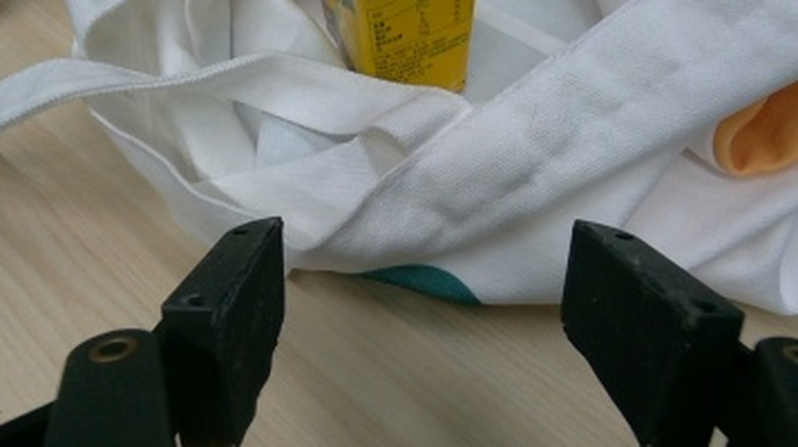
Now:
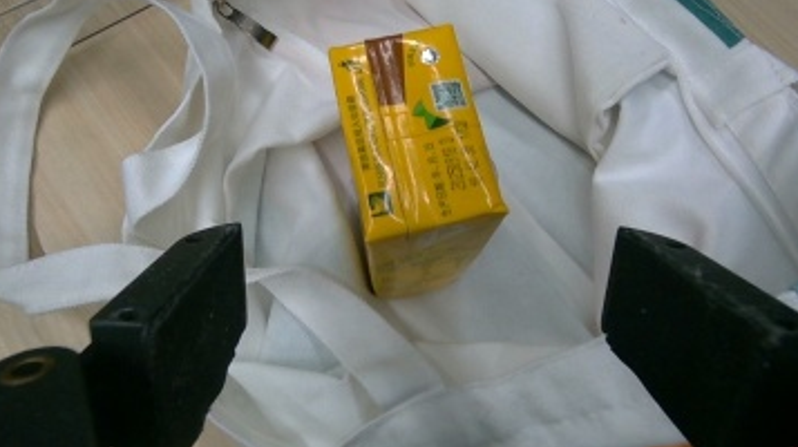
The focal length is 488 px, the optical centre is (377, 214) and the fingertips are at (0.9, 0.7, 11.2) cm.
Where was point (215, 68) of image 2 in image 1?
out of view
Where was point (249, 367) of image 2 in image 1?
[242, 175]
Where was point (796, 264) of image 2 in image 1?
out of view
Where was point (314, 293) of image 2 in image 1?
[302, 88]
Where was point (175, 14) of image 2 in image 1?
out of view
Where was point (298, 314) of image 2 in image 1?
[290, 116]
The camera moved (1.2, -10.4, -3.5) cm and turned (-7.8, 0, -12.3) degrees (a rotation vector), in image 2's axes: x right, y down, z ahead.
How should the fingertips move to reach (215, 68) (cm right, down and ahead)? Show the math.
Same point in image 1: out of view, so can't triangulate
Estimated depth ≈ 19.4 cm
Right of the camera = (x - centre x) · depth / focal length = (215 - 377) · 19.4 / 488 = -6.4 cm
Down from the camera = (y - centre y) · depth / focal length = (68 - 214) · 19.4 / 488 = -5.8 cm
Offset = (right, down, depth) - fingertips = (-6.4, -5.8, 19.4) - (0.9, 0.7, 11.2) = (-7.3, -6.5, 8.2) cm
If I closed now, would that point be between the fingertips? no
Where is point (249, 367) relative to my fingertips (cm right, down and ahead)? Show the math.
Same point in image 1: (242, 175)
Lens distortion: small
Corrected for the turn = (242, 175) rotated by (7.8, 0, 12.3) degrees = (258, 79)
Disparity in y = 79 - 367 = -288 px
Pixels from centre = 79 - 214 = -135 px
Depth = (focal length · move down - pixels from centre · move ahead) / disparity = (488 · (-10.4) - (-135) · (-3.5)) / (-288) = (-5075.2 - 472.5) / (-288) = -5547.7 / (-288) = 19.3 cm
Right of the camera = (x - centre x) · depth / focal length = (249 - 377) · 19.3 / 488 = -5.1 cm
Down from the camera = (y - centre y) · depth / focal length = (367 - 214) · 19.3 / 488 = 6.1 cm
Offset = (right, down, depth) - fingertips = (-5.1, 6.1, 19.3) - (0.9, 0.7, 11.2) = (-6.0, 5.4, 8.1) cm
If I closed now, would that point be between the fingertips? no
